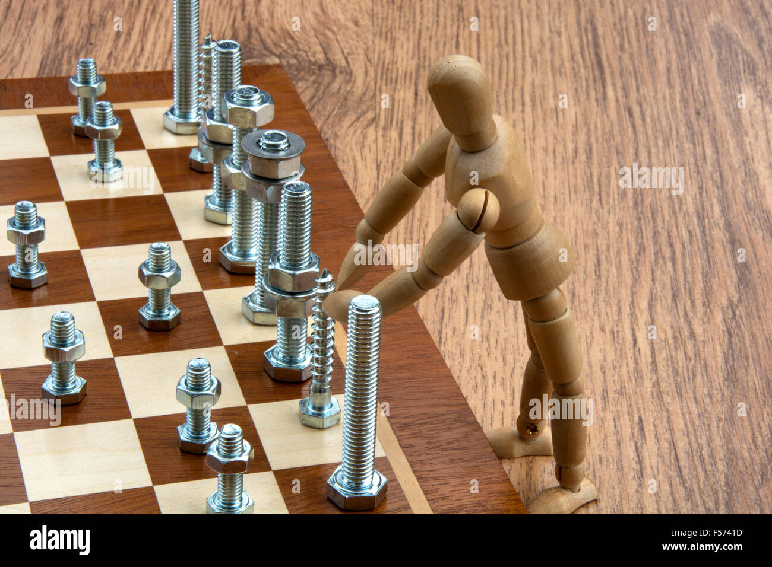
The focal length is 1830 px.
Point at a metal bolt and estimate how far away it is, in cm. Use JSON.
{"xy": [360, 411], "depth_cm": 55.1}
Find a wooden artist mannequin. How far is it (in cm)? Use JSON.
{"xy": [506, 255], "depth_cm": 56.5}
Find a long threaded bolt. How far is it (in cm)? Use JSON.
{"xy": [222, 87], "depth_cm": 69.3}
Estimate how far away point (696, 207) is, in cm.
77.3
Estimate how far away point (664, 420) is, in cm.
65.3
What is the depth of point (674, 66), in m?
0.854
